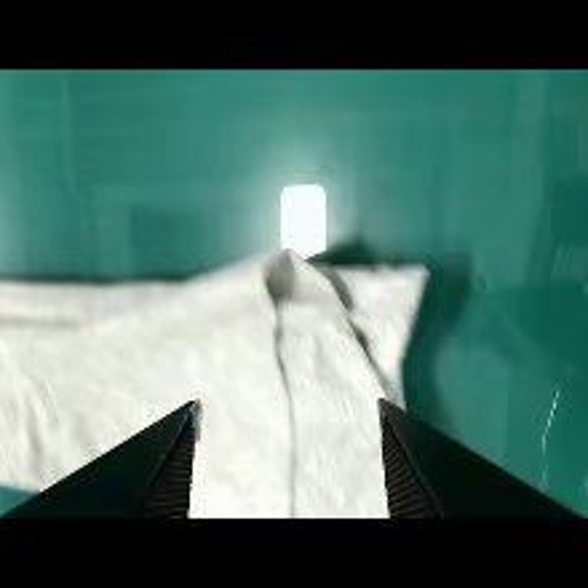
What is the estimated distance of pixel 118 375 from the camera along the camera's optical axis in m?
0.363

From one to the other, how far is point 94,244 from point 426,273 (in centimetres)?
19.6

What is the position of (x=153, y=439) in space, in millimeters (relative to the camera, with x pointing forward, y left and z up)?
(136, 32, -33)

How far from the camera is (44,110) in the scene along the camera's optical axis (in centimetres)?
37.0

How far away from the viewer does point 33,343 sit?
0.383m

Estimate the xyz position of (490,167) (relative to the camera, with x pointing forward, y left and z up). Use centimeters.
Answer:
(28.7, -8.8, 5.7)

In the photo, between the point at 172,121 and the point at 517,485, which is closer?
the point at 517,485

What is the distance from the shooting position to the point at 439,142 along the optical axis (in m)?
0.294

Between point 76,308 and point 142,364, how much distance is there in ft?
0.189

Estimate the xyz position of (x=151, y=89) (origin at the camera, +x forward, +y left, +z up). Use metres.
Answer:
(0.344, 0.080, 0.114)

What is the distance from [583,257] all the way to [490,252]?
3.8 centimetres

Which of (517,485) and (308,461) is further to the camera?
(308,461)

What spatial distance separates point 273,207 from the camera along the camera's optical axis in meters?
0.325

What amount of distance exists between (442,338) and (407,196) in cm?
7.0

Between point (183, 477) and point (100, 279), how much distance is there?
243mm

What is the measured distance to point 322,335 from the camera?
0.309 m

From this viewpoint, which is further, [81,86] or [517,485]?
[81,86]

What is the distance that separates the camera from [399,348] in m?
0.295

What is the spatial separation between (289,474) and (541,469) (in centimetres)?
12.3

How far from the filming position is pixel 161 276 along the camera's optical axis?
1.154 ft

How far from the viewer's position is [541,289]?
0.285 meters
